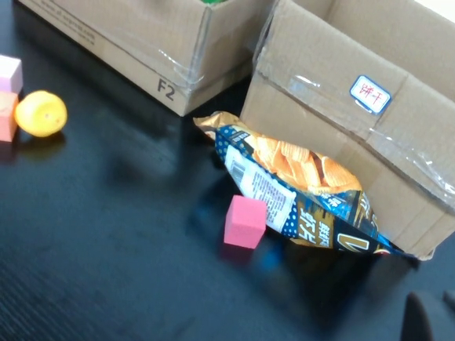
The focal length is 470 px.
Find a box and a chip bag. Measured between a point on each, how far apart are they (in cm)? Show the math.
Box: pixel (380, 86), depth ≈ 47.9 cm
Chip bag: pixel (318, 204), depth ≈ 46.1 cm
Difference across the image ≈ 13.5 cm
Depth difference = 47.9 - 46.1 = 1.8 cm
Straight-line distance = √(difference across the image² + depth difference²) = √(13.5² + 1.8²) = 13.6 cm
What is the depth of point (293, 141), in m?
0.58
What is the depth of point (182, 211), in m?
0.51
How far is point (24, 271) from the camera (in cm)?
41.3
